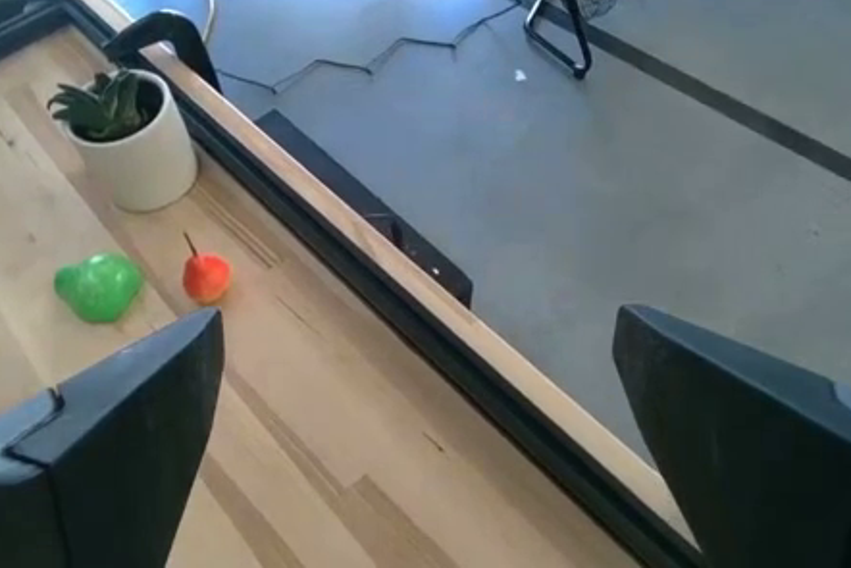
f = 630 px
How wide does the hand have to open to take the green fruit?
4.6cm

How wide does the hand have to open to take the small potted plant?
7.2cm

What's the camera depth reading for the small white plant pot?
43.1cm

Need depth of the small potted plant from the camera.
42.5cm

